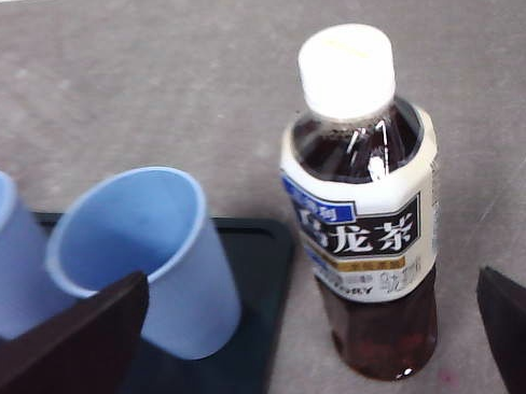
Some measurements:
vertical offset of the tray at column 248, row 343 from the tool axis in the gripper's own frame?
Jog 14.0 cm down.
Left or right of the claw is the tray?
Left, no doubt.
Tell me whether the jaws would still fall short of the oolong bottle once pushed 10 cm along their axis.
No
Give the horizontal offset in the image from the fingertips to the oolong bottle.
Maybe 1.8 cm right.
Determine if the end effector, advanced 30 cm along its pointing direction, would still be short of the tray.
No
